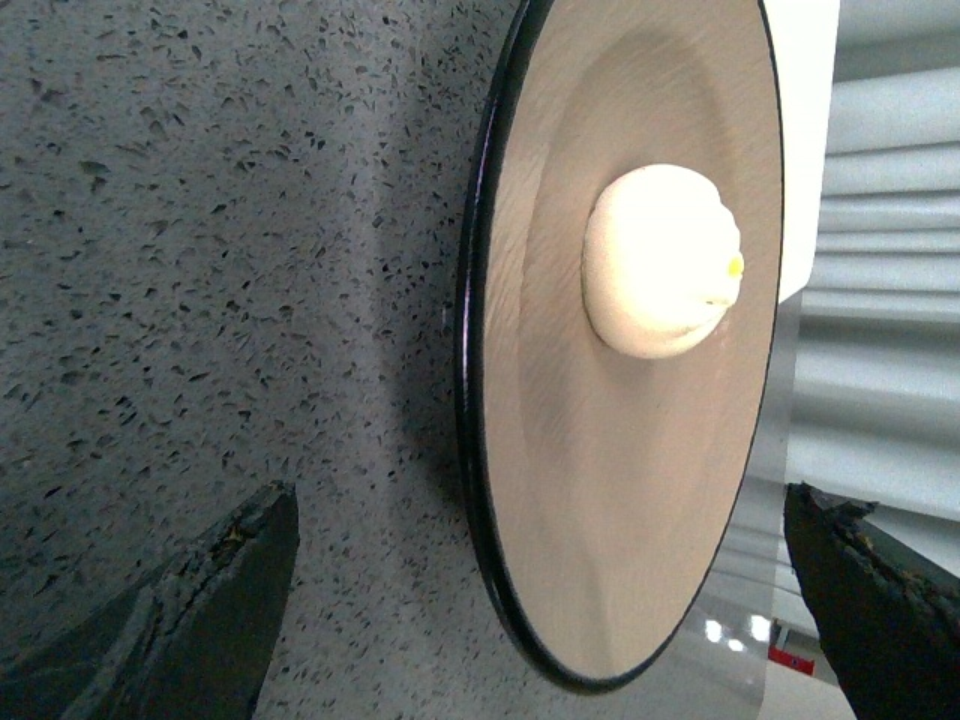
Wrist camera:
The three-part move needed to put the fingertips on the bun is 2 in to the right, 1 in up and 3 in forward.
